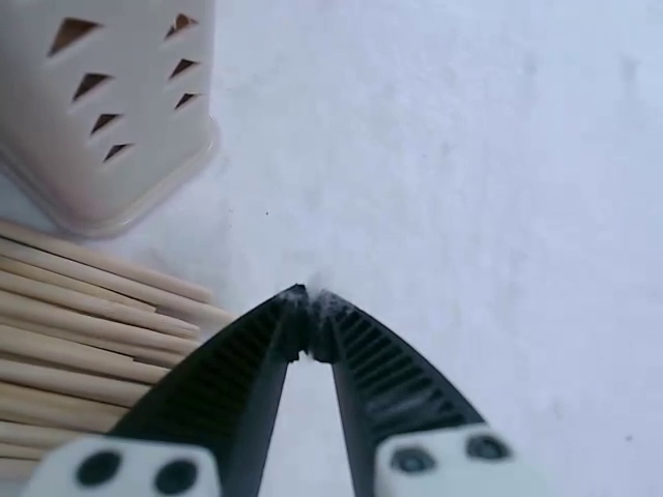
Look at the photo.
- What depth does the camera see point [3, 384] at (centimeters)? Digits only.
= 14.9
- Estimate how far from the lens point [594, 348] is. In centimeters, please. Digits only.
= 21.1
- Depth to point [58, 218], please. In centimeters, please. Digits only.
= 17.0
